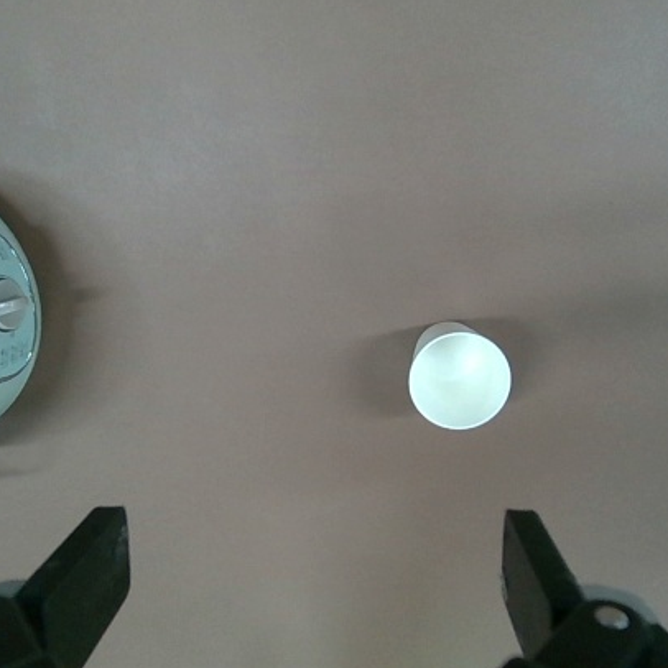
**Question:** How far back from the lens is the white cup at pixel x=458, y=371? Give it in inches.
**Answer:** 19.1in

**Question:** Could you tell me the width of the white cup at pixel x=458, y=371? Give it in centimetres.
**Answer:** 7.5cm

